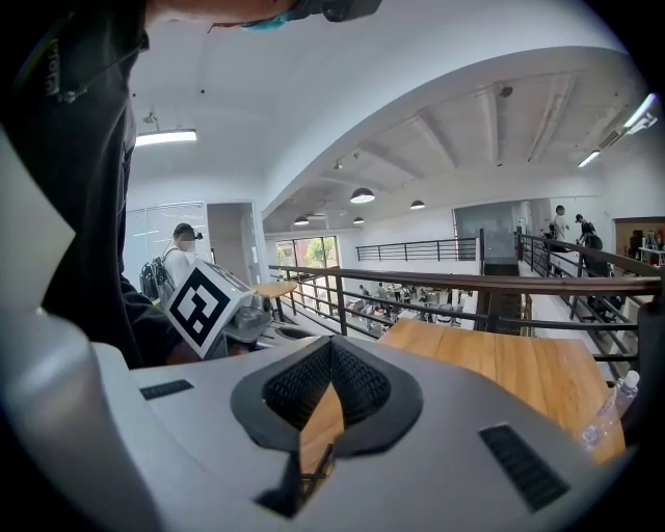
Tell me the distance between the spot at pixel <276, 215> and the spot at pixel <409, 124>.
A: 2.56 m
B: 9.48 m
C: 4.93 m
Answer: C
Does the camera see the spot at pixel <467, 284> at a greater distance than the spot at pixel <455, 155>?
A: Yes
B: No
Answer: B
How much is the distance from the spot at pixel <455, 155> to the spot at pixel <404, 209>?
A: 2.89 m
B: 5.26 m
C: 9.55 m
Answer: A
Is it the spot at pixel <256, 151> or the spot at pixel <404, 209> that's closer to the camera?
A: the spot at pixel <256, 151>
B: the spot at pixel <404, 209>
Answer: A
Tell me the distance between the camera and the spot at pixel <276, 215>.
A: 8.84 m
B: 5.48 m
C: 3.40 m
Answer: B
